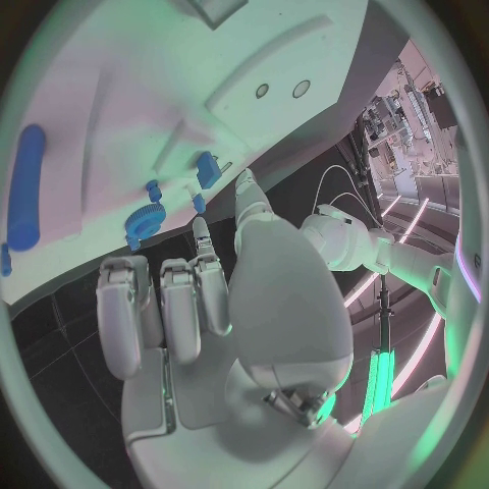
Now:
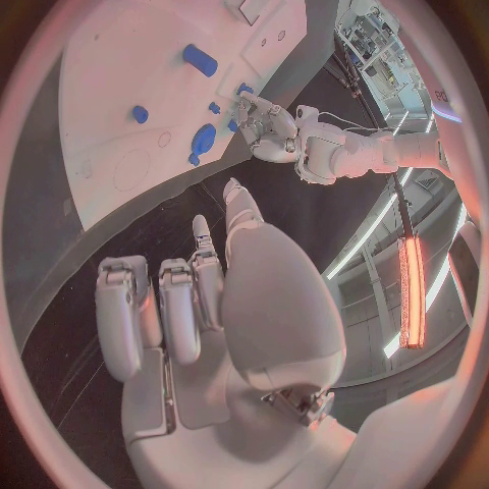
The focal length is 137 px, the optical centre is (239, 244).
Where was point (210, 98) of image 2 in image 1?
[144, 175]
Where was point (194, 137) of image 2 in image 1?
[126, 219]
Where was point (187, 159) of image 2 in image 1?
[126, 237]
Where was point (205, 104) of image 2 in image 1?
[135, 185]
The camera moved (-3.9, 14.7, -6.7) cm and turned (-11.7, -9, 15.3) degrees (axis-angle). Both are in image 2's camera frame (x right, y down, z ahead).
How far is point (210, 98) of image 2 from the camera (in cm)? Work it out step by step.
Same point in image 1: (144, 175)
Lens distortion: too large to triangulate
Depth by eye ≈ 17.8 cm
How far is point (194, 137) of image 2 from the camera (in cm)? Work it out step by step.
Same point in image 1: (126, 219)
Lens distortion: too large to triangulate
Depth by eye ≈ 22.8 cm
